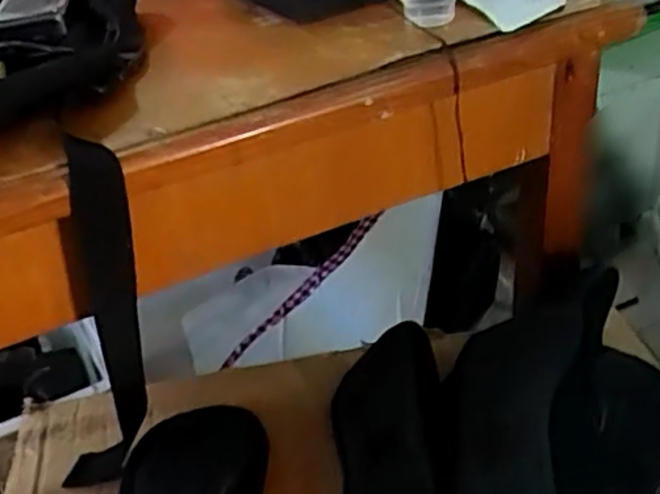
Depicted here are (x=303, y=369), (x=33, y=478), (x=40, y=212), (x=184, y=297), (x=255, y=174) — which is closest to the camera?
(x=40, y=212)

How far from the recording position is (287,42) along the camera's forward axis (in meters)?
0.551

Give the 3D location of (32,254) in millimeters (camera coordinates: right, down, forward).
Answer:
(-180, 4, 461)

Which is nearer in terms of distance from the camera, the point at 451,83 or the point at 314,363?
the point at 451,83

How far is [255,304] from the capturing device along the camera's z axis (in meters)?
1.117

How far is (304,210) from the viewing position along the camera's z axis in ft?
1.803

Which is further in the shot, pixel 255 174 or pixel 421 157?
pixel 421 157

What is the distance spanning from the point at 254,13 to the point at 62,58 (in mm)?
190

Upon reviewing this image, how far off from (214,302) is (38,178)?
0.717 metres

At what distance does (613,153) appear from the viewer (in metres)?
1.212

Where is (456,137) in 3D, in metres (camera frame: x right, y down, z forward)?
(0.091, -0.079, 0.561)

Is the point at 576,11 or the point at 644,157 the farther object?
the point at 644,157

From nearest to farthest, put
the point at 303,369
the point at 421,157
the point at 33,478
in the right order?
the point at 421,157 → the point at 33,478 → the point at 303,369

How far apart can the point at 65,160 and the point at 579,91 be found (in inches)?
15.48

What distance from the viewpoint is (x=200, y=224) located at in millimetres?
507

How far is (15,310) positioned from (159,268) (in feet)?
0.308

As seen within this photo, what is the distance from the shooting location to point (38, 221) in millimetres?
434

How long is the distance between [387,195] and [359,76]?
0.104 meters

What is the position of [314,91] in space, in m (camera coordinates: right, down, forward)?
(-0.010, -0.100, 0.494)

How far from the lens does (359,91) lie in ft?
1.655

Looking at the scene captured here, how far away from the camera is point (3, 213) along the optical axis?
1.385ft

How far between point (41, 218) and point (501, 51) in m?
0.328

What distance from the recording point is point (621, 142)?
1.199m
